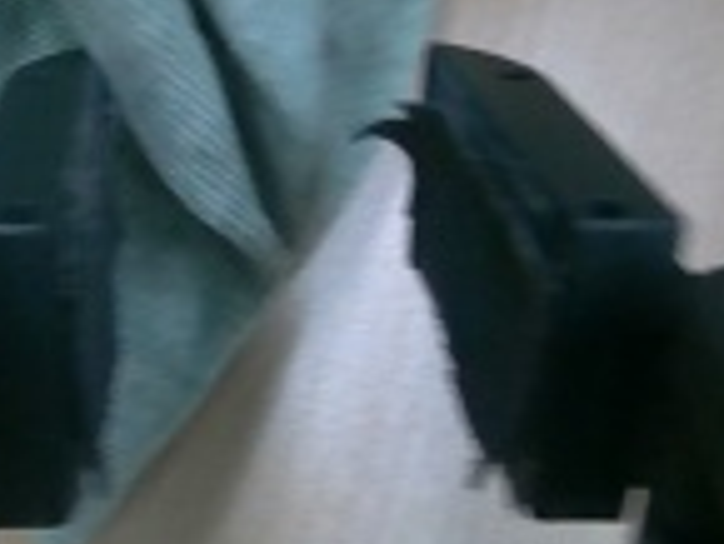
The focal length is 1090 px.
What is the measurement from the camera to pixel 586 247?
3.01 inches

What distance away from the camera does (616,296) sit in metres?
0.078

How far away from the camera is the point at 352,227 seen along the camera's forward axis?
0.136m

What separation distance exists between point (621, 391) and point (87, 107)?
0.155 ft

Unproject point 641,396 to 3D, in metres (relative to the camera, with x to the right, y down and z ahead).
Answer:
(0.019, 0.009, 0.082)

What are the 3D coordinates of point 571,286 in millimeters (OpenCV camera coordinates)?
(14, 1, 77)

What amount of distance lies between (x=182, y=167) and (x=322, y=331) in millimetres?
45

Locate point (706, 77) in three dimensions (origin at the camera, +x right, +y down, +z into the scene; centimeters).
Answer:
(4.6, -2.7, 15.5)

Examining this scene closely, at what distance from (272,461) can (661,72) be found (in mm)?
74

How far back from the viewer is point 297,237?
109 mm

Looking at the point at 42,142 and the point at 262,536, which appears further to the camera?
the point at 262,536

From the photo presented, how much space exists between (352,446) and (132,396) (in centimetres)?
3.5

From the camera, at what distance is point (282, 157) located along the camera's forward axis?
10.3cm

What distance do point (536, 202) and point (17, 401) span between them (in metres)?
0.039

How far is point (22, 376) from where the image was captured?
74mm

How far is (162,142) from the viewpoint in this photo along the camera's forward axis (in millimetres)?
94

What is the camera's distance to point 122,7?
90 mm

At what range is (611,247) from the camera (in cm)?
7.7
